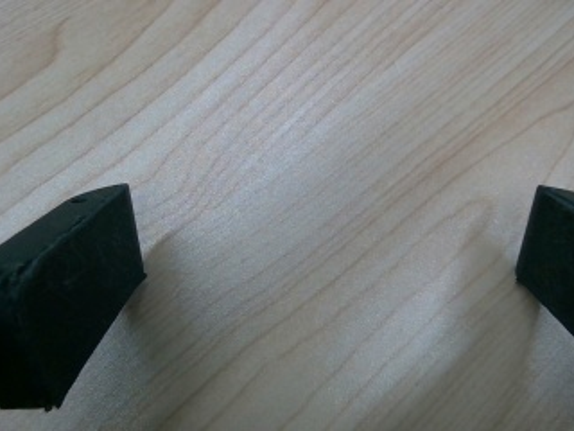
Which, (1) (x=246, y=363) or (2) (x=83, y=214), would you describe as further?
(1) (x=246, y=363)

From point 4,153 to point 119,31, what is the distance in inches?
1.99

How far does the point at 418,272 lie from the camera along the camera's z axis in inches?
3.70

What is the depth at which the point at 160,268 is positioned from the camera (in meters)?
0.097

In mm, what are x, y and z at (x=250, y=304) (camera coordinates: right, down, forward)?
(-9, 21, 93)

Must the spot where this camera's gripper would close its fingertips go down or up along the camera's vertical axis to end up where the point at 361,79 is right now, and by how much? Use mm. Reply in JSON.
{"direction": "up", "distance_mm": 36}

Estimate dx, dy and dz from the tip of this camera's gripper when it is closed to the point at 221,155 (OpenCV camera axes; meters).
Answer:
(-0.028, -0.012, 0.001)

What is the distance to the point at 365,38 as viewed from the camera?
0.401 feet

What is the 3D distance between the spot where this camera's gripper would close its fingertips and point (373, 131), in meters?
0.024

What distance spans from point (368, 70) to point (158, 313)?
0.090 m

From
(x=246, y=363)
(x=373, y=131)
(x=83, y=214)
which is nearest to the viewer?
(x=83, y=214)

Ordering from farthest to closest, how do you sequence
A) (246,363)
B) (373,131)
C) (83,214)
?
(373,131)
(246,363)
(83,214)

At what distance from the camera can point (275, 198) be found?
103 millimetres

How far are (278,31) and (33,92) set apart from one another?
0.076 meters

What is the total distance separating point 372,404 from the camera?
8.3 centimetres

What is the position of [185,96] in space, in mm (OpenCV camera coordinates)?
(-30, -35, 116)

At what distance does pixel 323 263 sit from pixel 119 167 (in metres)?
0.061

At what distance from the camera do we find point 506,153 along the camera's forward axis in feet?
0.346

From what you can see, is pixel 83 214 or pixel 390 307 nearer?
pixel 83 214

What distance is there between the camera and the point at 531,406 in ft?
0.269

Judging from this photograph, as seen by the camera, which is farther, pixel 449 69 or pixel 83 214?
pixel 449 69

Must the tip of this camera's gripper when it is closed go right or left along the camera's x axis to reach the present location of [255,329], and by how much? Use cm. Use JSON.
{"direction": "left", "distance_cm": 1.7}

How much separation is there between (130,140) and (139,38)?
0.124 ft

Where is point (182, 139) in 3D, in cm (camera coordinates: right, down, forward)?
(-2.9, -2.1, 11.0)

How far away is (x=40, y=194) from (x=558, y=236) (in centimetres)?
12.2

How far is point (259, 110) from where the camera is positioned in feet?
0.371

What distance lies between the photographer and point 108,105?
115 millimetres
